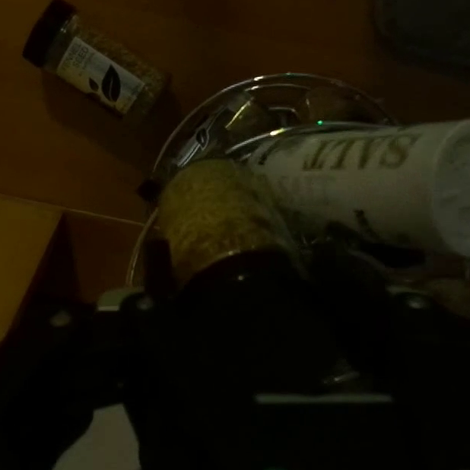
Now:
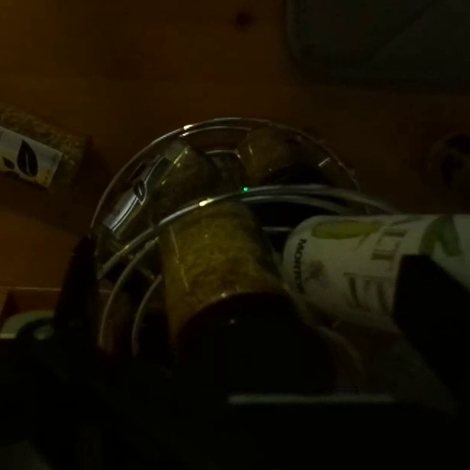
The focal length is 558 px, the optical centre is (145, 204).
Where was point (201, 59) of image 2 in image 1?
[287, 17]
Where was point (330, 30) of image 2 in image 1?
[417, 8]
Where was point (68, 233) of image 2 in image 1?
[129, 164]
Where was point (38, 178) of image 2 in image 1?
[117, 104]
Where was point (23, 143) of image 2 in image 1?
[110, 67]
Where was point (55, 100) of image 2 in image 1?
[142, 34]
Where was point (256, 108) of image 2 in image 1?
[331, 73]
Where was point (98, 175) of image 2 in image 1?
[168, 114]
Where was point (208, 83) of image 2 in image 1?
[289, 41]
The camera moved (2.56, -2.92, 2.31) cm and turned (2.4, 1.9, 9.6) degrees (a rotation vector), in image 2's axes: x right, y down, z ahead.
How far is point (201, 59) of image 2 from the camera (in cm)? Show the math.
Match in image 1: (287, 17)
Lens distortion: small
Without the rotation = (287, 17) rotated by (-2.4, -1.9, -9.6) degrees = (235, 25)
Disparity in x = 235 - 201 = 34 px
Pixels from centre = 235 - 145 = 90 px
Depth = (focal length · move right - pixels from centre · move ahead) / disparity = (558 · 2.56 - 90 · 2.31) / 34 = (1428.48 - 207.9) / 34 = 1220.58 / 34 = 35.9 cm
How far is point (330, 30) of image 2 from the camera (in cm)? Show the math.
Match in image 1: (417, 8)
Lens distortion: small
Without the rotation = (417, 8) rotated by (-2.4, -1.9, -9.6) degrees = (357, -3)
Disparity in y = -3 - 30 = -33 px
Pixels from centre = -3 - 204 = -207 px
Depth = (focal length · move down - pixels from centre · move ahead) / disparity = (558 · (-2.92) - (-207) · 2.31) / (-33) = (-1629.36 - (-478.17)) / (-33) = -1151.19 / (-33) = 34.9 cm
